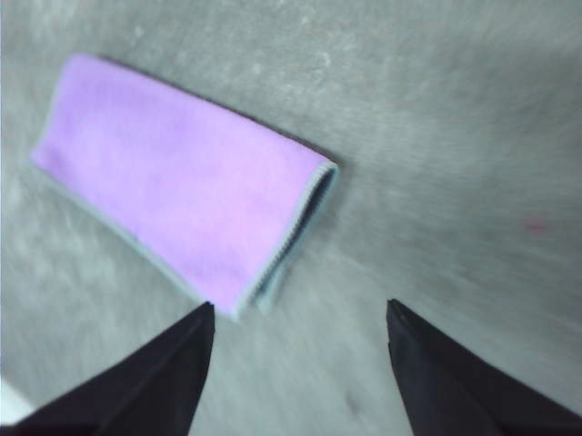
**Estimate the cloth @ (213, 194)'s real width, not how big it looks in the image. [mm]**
~114 millimeters

